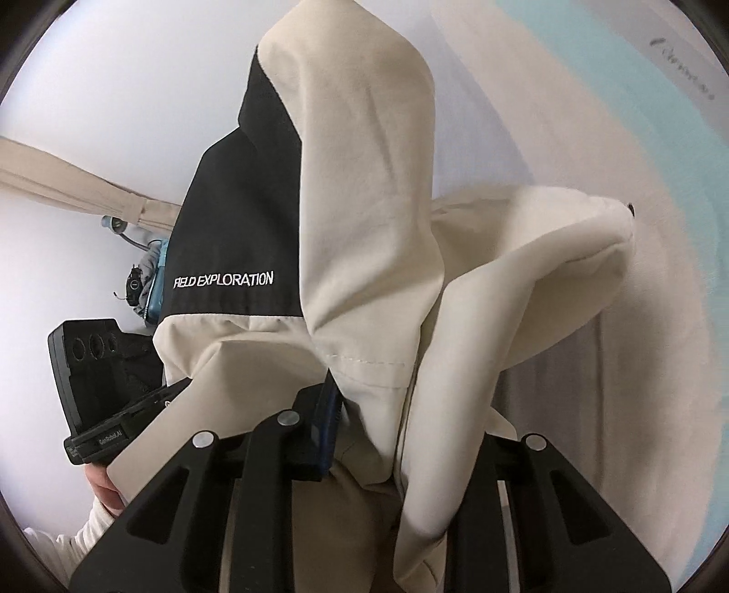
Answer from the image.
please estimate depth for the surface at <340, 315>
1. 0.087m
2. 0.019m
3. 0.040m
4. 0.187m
1

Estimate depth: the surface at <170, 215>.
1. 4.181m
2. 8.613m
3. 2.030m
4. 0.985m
4

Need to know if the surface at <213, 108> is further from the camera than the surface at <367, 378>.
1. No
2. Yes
2

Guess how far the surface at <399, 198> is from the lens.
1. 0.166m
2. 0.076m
2

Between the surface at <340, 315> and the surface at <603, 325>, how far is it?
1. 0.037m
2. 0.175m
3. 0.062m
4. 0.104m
2

